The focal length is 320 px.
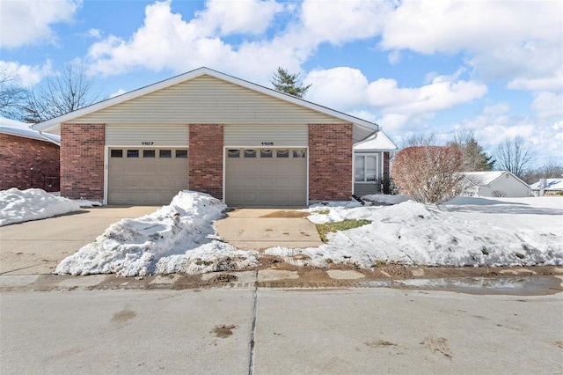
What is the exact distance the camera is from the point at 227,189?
1271 cm

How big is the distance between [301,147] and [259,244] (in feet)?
22.0

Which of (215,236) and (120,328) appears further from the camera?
(215,236)

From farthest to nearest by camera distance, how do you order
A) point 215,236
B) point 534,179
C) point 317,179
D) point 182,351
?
point 534,179, point 317,179, point 215,236, point 182,351

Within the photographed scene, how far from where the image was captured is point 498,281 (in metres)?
4.85

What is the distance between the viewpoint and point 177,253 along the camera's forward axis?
5.82 m

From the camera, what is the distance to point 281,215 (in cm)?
1014

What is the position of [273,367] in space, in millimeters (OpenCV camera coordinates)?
(-69, 1478, 2613)

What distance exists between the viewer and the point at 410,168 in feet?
35.7

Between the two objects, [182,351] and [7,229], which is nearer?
[182,351]

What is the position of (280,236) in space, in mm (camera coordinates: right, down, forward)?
(-30, 1121, 7305)

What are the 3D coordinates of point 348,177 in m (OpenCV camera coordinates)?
(2.66, -0.40, 12.55)

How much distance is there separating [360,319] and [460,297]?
65.7 inches

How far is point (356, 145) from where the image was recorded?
66.4 feet

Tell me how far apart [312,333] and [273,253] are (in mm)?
2810

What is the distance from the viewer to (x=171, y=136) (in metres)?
12.7

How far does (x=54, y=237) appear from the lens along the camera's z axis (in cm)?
709

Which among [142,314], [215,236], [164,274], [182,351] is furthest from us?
[215,236]

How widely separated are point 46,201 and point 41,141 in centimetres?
811

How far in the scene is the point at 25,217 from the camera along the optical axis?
893 centimetres

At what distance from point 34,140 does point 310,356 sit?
61.0 feet

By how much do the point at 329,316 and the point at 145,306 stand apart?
221cm

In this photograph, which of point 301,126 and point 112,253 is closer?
point 112,253
